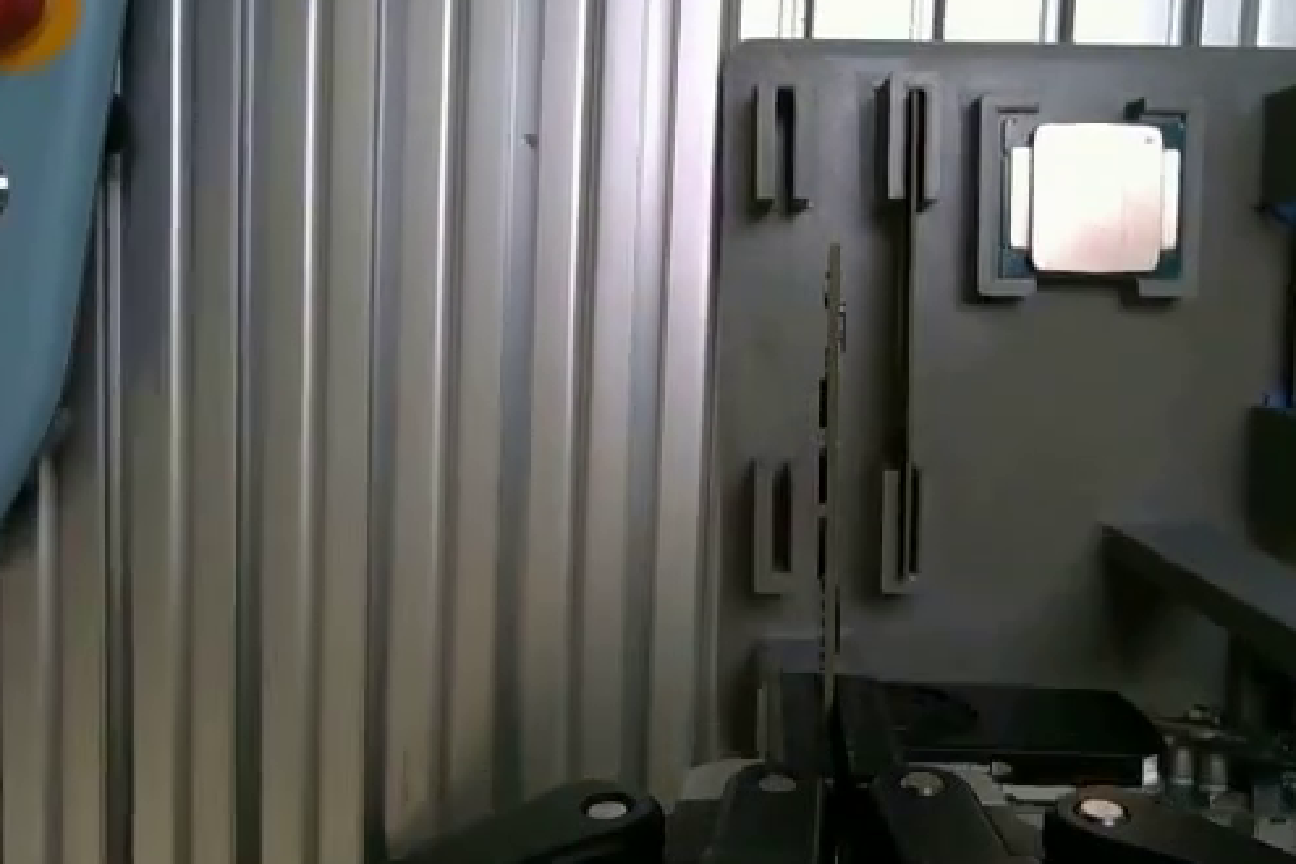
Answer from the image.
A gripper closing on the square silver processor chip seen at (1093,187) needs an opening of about 1.9 inches.
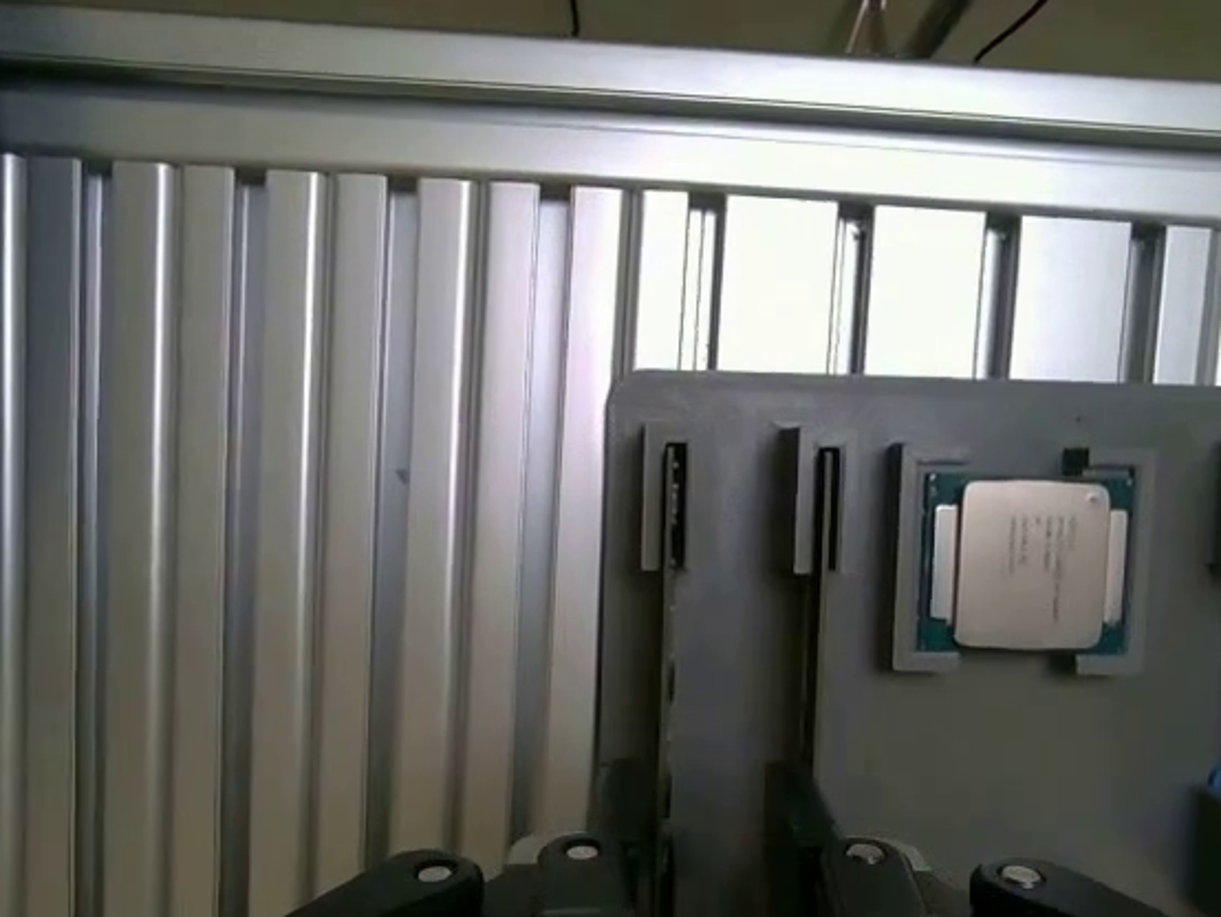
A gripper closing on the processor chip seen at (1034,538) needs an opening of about 1.5 inches.
